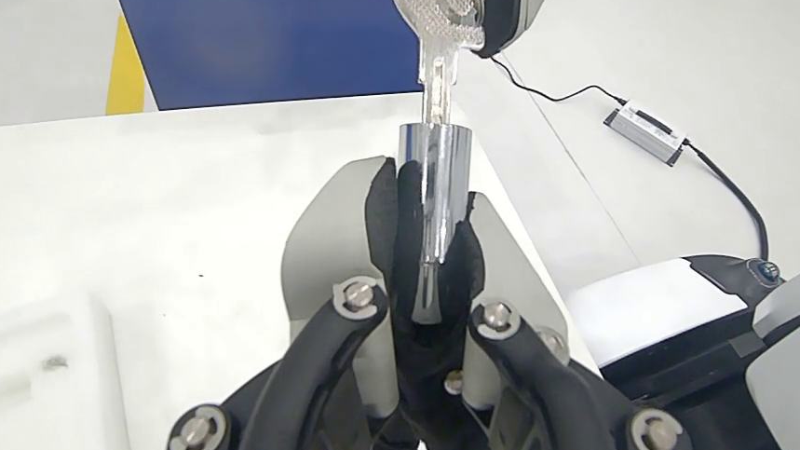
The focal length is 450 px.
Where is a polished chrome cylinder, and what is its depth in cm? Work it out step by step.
Position in the image: (442, 149)
Edges: (421, 323), (437, 124)
Size in the image = √((437 - 421)² + (323 - 124)²) = 200 px
True size ≈ 4.8 cm
Depth = focal length · true size / size in the image = 450 · 4.8 / 200 = 10.8 cm
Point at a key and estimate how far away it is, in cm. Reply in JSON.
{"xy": [439, 2], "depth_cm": 11.7}
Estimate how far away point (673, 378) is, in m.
0.730
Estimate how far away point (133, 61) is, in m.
1.435
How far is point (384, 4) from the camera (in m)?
0.583
